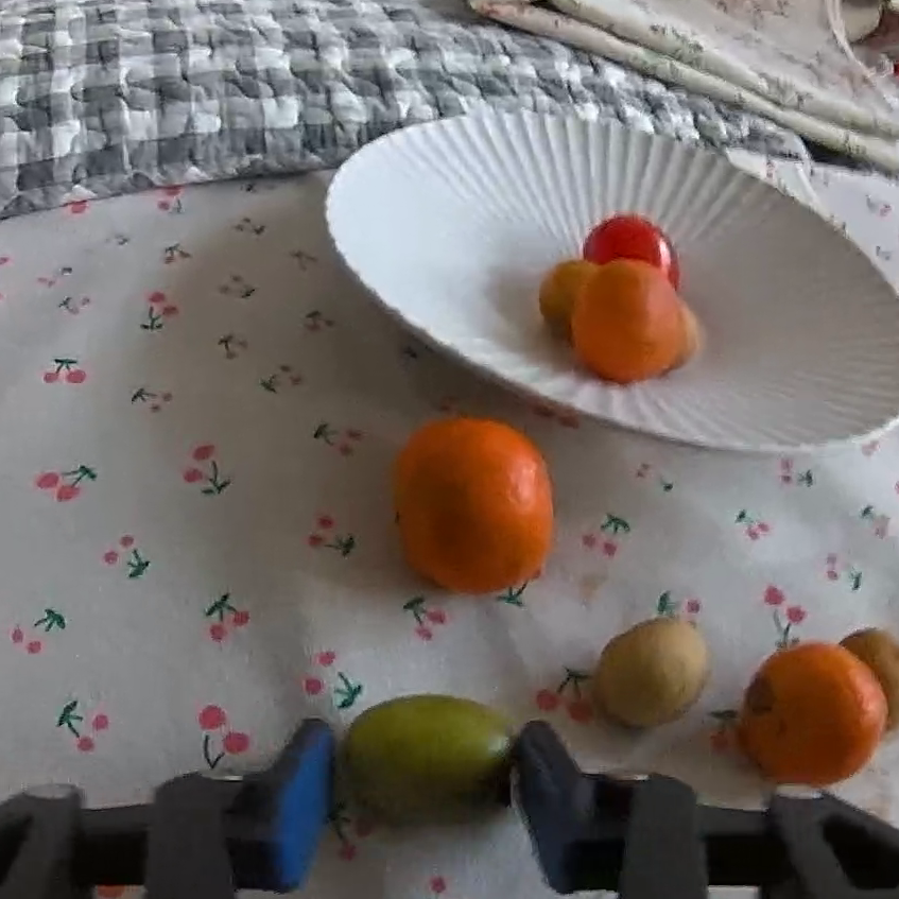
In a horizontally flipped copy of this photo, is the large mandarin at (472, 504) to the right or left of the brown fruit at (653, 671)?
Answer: Right.
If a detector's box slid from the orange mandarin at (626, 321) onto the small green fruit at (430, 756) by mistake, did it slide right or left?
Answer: Left.
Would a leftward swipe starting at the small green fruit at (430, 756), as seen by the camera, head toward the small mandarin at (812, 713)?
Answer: No.
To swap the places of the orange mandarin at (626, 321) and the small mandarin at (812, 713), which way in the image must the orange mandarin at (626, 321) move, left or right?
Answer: Right.
